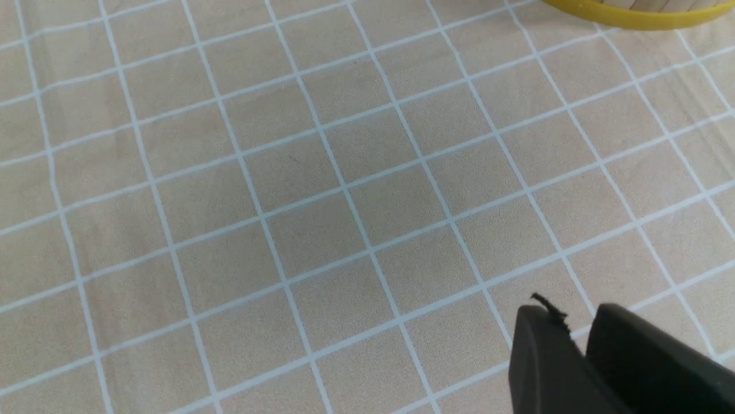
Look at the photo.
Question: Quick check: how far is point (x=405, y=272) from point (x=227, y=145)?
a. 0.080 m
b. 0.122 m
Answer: b

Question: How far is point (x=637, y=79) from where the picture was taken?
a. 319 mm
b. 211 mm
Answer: a

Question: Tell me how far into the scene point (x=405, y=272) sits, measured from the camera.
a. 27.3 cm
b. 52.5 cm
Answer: a

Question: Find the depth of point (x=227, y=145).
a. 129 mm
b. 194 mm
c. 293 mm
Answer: c

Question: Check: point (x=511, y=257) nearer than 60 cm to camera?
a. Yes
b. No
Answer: a

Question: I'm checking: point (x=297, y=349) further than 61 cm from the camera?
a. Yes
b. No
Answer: b

